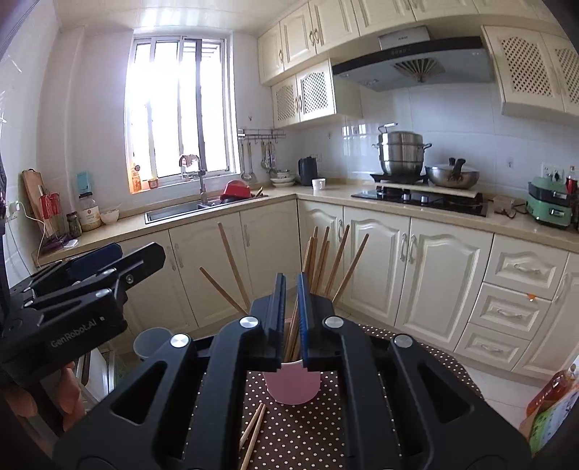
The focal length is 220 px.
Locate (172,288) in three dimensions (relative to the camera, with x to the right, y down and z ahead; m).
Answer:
(-0.646, 0.360, 1.068)

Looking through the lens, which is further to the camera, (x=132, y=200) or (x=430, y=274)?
(x=132, y=200)

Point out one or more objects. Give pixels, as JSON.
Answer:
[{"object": "chopsticks", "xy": [322, 257]}]

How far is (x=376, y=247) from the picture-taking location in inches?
43.07

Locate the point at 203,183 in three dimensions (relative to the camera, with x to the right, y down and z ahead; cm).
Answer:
(-67.7, -31.3, 163.9)

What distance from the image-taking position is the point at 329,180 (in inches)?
78.73

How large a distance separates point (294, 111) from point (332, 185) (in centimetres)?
69.5

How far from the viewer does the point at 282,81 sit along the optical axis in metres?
1.70

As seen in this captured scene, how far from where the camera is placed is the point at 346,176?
73.01 inches

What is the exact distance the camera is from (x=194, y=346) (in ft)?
0.22

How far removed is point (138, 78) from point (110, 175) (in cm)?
81.6

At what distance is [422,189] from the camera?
3.047 feet

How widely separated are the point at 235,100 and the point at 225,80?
25.5 centimetres

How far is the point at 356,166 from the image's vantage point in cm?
173.8

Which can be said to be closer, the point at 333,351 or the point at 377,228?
the point at 333,351

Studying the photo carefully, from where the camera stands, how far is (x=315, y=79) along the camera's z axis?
1.42m

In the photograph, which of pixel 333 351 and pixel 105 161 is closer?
pixel 333 351

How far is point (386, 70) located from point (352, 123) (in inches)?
27.40
